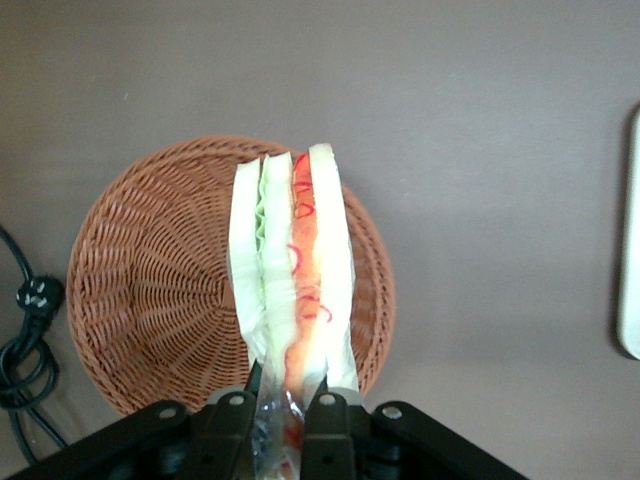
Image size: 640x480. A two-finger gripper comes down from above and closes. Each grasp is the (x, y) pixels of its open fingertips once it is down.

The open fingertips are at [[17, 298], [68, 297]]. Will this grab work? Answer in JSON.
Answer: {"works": true}

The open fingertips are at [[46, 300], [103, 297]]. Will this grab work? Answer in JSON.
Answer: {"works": false, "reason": "finger_hits_object"}

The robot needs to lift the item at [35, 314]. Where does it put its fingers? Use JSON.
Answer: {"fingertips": [[13, 295], [71, 297]]}

